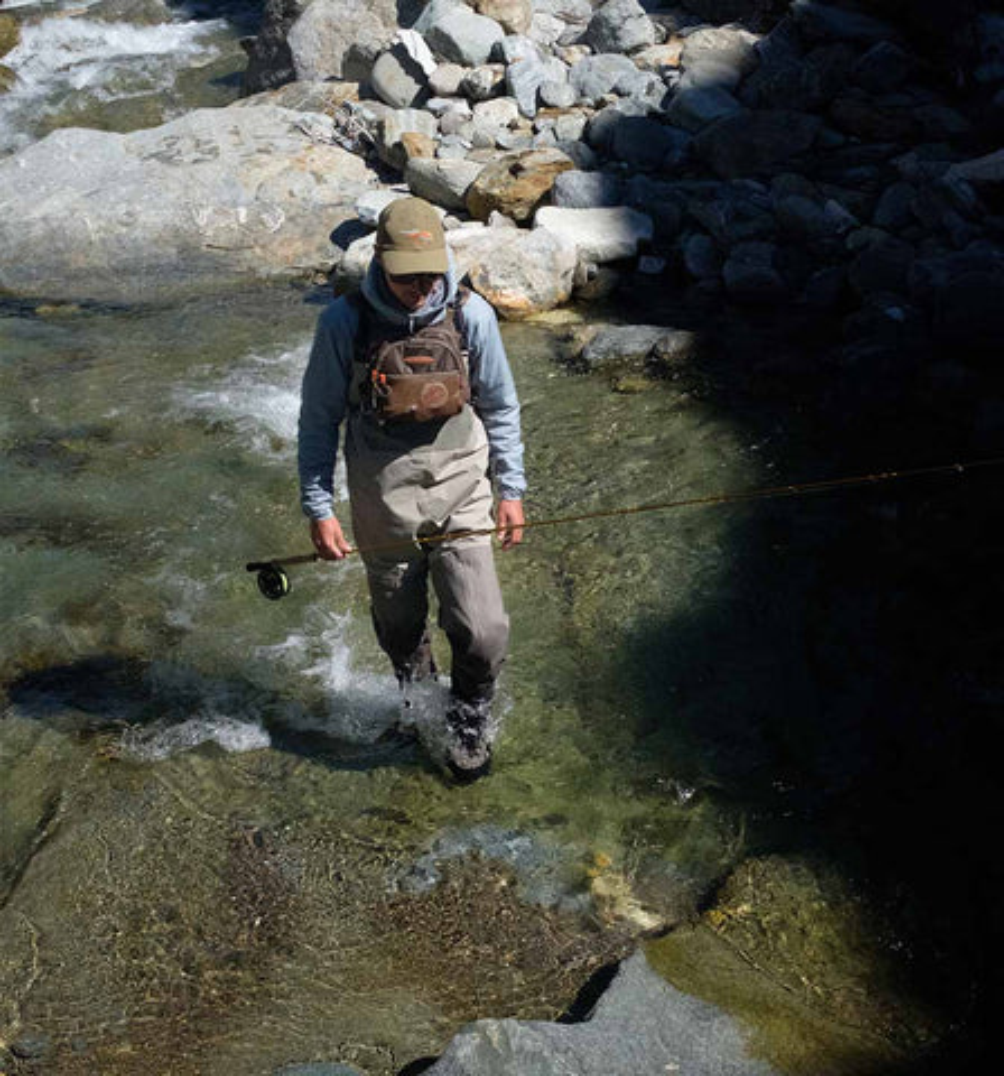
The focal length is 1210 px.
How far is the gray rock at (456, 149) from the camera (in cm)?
1239.1
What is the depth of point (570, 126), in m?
12.426
